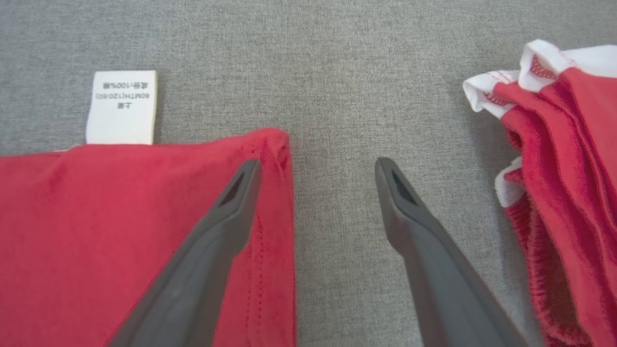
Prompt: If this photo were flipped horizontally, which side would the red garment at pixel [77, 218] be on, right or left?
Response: Right

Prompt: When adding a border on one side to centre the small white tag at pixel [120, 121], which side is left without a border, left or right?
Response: Right

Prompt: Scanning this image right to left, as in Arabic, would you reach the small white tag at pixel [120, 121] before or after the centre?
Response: After

